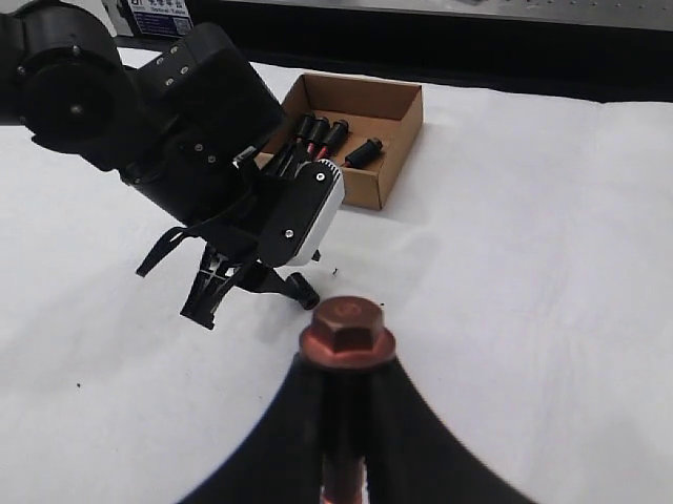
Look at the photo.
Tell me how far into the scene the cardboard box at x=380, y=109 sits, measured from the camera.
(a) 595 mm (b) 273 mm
(a) 595 mm
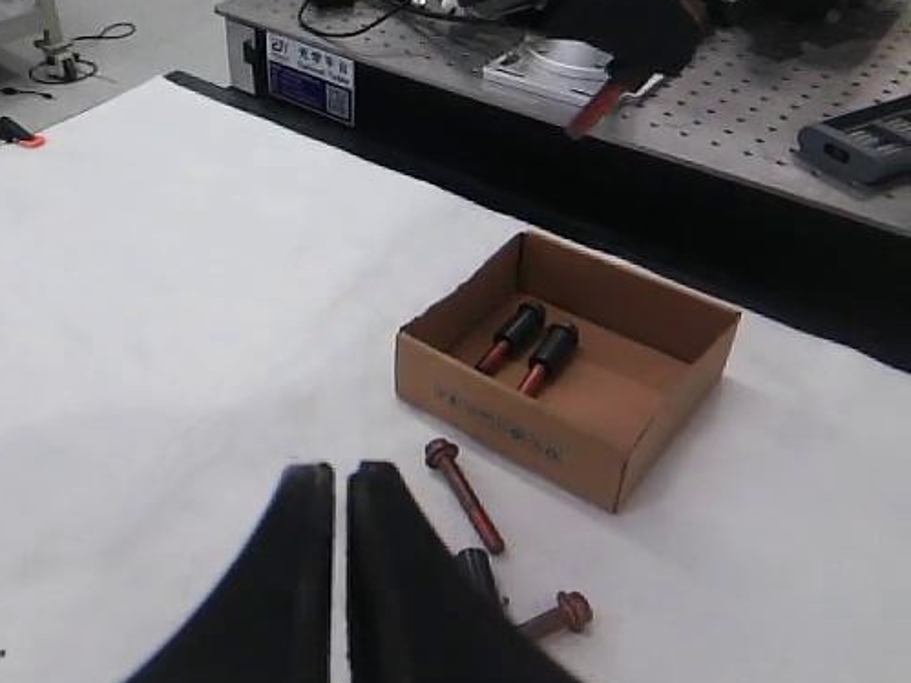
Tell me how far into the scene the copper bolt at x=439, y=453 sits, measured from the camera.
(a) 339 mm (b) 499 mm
(b) 499 mm
